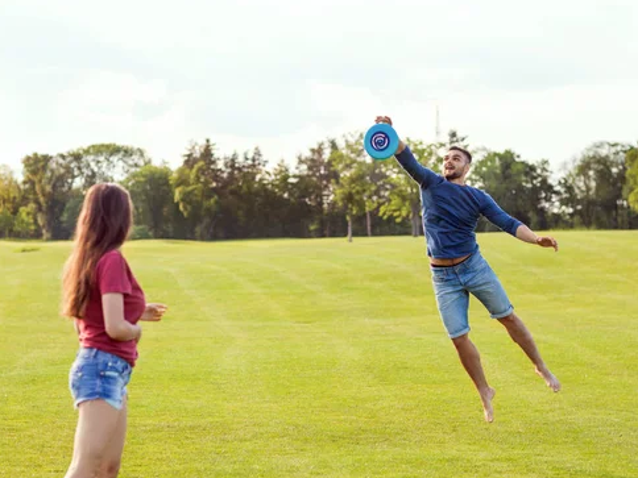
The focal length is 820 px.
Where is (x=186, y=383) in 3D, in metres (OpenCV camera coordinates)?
(-2.16, 2.37, 13.38)

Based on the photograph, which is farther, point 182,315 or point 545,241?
point 182,315

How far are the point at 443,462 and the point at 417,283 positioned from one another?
23.7 meters

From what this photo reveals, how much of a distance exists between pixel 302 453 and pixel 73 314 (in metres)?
4.43

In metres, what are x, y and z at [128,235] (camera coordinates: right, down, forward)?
(-1.17, -0.02, 5.06)

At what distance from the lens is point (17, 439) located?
9.36 m

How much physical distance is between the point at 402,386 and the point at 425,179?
18.2 feet

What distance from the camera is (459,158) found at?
8.74m

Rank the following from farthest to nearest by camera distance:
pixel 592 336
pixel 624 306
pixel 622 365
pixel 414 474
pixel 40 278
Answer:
pixel 40 278 > pixel 624 306 > pixel 592 336 > pixel 622 365 > pixel 414 474

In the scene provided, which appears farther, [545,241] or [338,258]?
[338,258]

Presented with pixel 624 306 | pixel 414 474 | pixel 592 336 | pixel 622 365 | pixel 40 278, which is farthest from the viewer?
pixel 40 278

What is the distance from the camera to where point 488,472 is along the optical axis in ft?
25.8

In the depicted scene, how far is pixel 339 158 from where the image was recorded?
212 ft

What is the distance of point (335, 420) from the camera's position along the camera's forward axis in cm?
1045

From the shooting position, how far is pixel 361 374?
14.4 metres

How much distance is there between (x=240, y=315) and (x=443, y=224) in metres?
18.0

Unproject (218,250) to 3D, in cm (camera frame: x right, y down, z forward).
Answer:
(-634, 75, 5163)

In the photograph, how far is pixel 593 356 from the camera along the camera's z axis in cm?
1581

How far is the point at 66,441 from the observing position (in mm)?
9256

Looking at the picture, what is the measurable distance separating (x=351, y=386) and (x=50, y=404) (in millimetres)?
4613

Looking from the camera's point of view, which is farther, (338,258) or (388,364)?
(338,258)

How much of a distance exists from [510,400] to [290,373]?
4230 millimetres

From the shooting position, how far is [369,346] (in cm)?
1801
